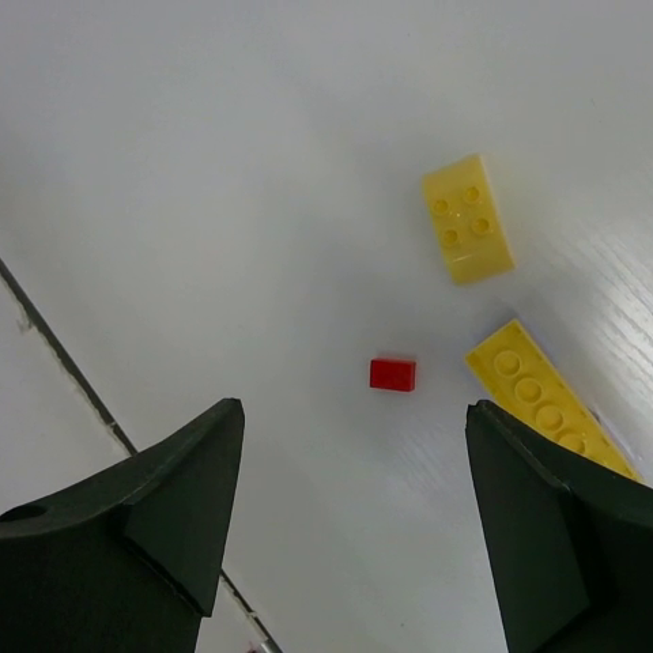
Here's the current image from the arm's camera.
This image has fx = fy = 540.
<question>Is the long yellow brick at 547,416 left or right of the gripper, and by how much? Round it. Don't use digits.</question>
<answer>Right nine centimetres</answer>
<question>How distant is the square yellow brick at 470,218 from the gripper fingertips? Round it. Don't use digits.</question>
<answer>Fifteen centimetres</answer>
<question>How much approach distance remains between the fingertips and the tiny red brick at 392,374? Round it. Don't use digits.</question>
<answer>Ten centimetres</answer>
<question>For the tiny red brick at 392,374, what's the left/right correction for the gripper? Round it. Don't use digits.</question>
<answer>Right two centimetres</answer>
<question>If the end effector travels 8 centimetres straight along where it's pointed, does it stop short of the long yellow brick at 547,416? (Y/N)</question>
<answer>N</answer>
